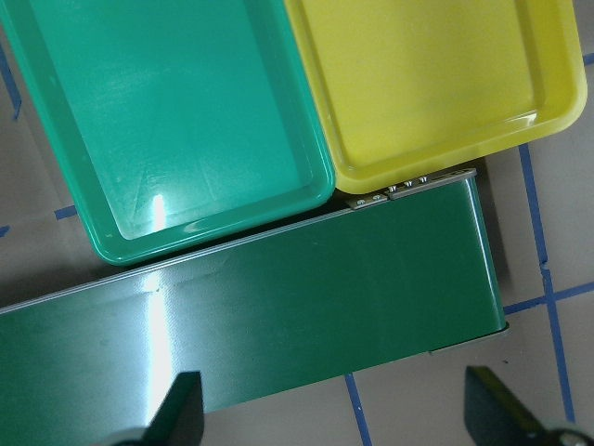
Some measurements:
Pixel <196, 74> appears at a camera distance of 17 in.
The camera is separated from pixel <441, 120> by 17 in.
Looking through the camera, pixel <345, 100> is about 17 in away.
